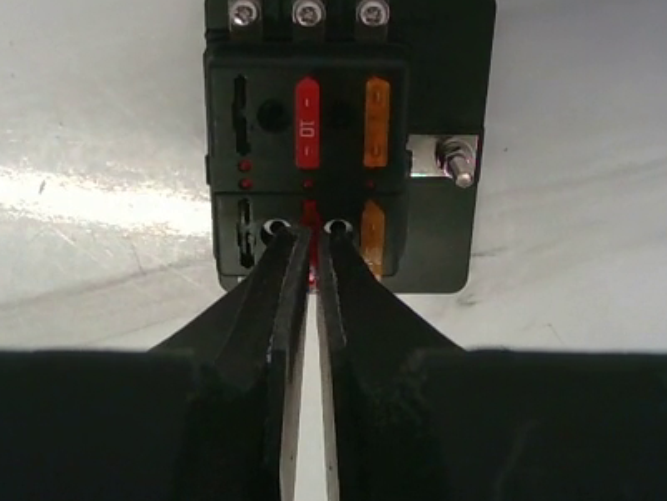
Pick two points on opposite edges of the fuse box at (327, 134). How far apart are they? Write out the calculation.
True size ≈ 7.1 cm
Edge pixels: (207, 132), (483, 138)
Apparent size = √((483 − 207)² + (138 − 132)²) = 276 px
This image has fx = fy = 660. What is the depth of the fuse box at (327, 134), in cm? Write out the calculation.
Depth = focal length × true size ÷ apparent size = 660 × 7.1 ÷ 276 = 17.0 cm
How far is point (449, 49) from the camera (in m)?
0.163
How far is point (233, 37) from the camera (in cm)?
16.0
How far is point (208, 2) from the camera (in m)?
0.159
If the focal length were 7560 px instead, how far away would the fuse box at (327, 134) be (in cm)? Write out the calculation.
Depth = focal length × true size ÷ apparent size = 7560 × 7.1 ÷ 276 = 194.5 cm
